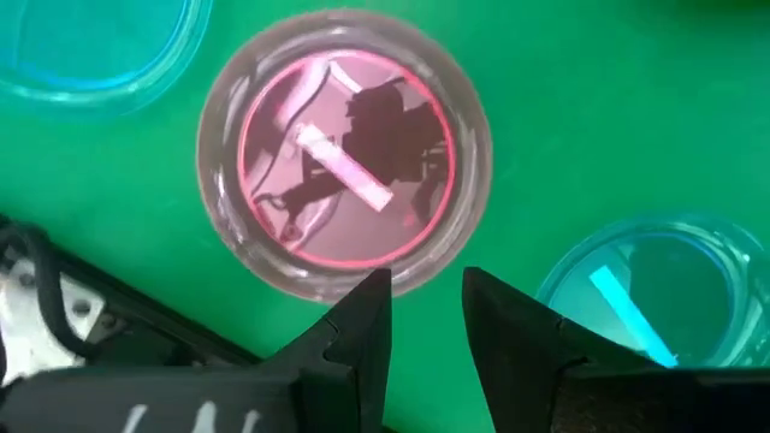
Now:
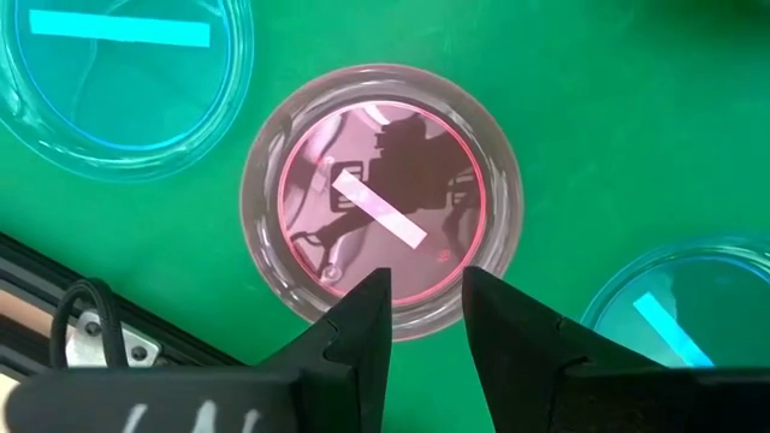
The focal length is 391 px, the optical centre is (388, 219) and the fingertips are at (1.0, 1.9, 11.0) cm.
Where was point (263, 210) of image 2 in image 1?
[221, 160]
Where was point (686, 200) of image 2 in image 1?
[650, 176]
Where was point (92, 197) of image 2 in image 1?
[27, 137]
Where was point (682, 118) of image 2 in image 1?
[656, 94]
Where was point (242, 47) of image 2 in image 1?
out of view
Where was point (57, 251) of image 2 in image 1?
out of view
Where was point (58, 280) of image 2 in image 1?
out of view
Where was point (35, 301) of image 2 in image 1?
out of view
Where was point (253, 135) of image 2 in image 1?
[213, 77]
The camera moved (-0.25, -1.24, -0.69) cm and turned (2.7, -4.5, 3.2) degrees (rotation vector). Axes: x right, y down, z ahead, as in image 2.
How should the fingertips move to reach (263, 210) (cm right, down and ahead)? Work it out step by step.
Same point in image 1: (221, 160)
Lens distortion: small
With the camera's turn undone = (221, 160) rotated by (-2.7, 4.5, -3.2) degrees = (255, 188)
Parallax in y = 188 - 210 = -22 px
Pixels from centre = 188 - 219 = -31 px
Depth = (focal length * move down - pixels from centre * move ahead) / parallax = (391 * (-1.24) - (-31) * (-0.69)) / (-22) = (-484.84 - 21.39) / (-22) = -506.23 / (-22) = 23.0 cm
Right of the camera = (x - centre x) * depth / focal length = (263 - 388) * 23.0 / 391 = -7.4 cm
Down from the camera = (y - centre y) * depth / focal length = (210 - 219) * 23.0 / 391 = -0.5 cm
Offset = (right, down, depth) - fingertips = (-7.4, -0.5, 23.0) - (1.0, 1.9, 11.0) = (-8.4, -2.4, 12.0) cm
Would the fingertips close on that exact spot? no
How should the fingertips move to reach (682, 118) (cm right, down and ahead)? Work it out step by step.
Same point in image 1: (656, 94)
Lens distortion: small
With the camera's turn undone = (656, 94) rotated by (-2.7, 4.5, -3.2) degrees = (692, 91)
Parallax in y = 91 - 118 = -27 px
Pixels from centre = 91 - 219 = -128 px
Depth = (focal length * move down - pixels from centre * move ahead) / parallax = (391 * (-1.24) - (-128) * (-0.69)) / (-27) = (-484.84 - 88.32) / (-27) = -573.16 / (-27) = 21.2 cm
Right of the camera ≈ 16.2 cm
Down from the camera ≈ -5.6 cm
Offset = (right, down, depth) - fingertips = (16.2, -5.6, 21.2) - (1.0, 1.9, 11.0) = (15.2, -7.5, 10.2) cm
Would the fingertips close on that exact spot? no
